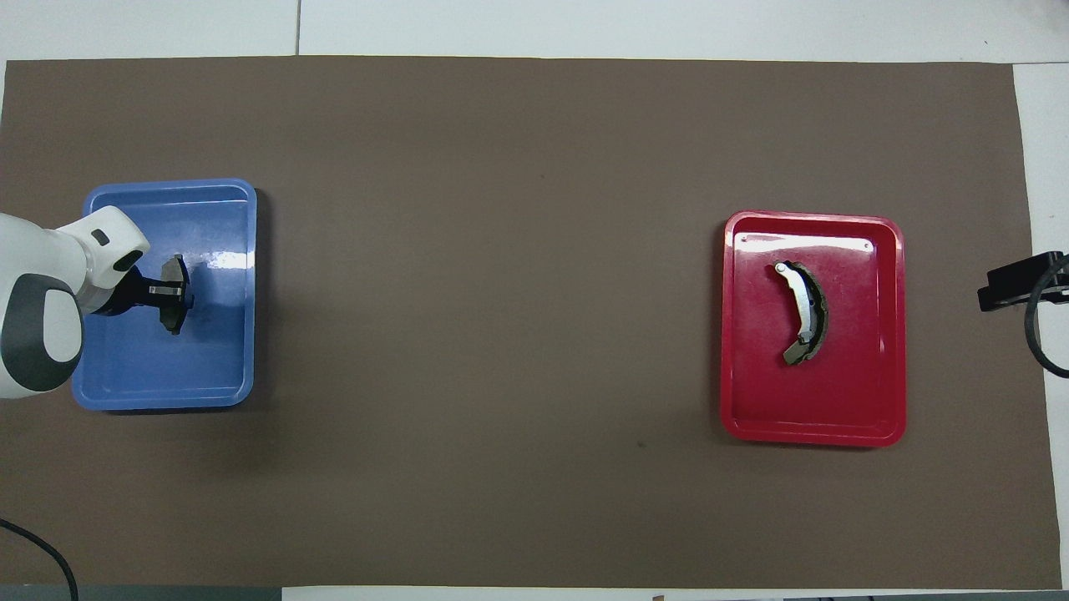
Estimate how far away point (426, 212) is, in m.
0.876
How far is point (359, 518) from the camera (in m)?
0.818
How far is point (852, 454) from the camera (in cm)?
83.1
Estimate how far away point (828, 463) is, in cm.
83.3
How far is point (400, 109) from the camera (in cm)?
88.7
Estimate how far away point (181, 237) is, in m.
0.870
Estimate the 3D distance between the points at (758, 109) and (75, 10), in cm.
110.1
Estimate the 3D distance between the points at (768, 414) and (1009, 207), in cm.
49.4
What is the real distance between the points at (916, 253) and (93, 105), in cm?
128.5
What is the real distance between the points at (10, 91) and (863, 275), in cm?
134.9
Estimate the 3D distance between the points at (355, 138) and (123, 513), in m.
0.638
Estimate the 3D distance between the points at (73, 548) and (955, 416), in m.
1.286
